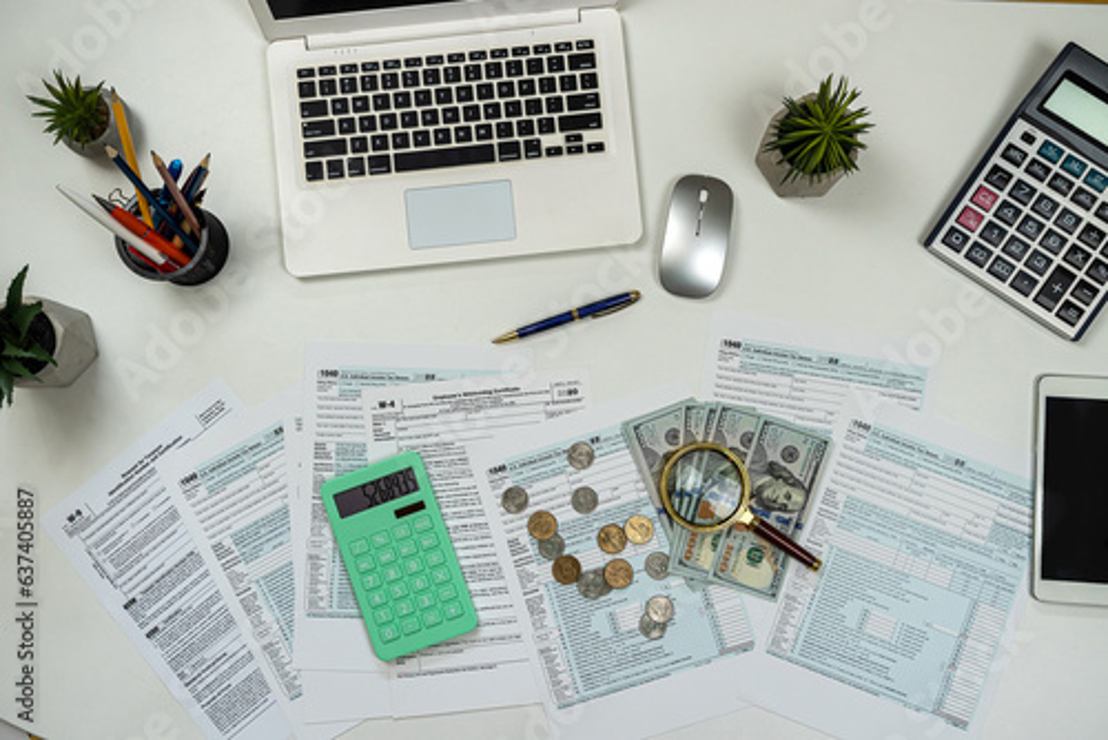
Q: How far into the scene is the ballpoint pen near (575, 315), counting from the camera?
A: roughly 1.010 m
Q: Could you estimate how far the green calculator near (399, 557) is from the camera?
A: roughly 1.007 m
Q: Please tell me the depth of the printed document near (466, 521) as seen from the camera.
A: roughly 1.020 m
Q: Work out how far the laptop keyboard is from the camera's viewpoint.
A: roughly 1.013 m
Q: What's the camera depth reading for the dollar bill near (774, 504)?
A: roughly 1.019 m
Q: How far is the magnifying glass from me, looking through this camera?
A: roughly 1.016 m
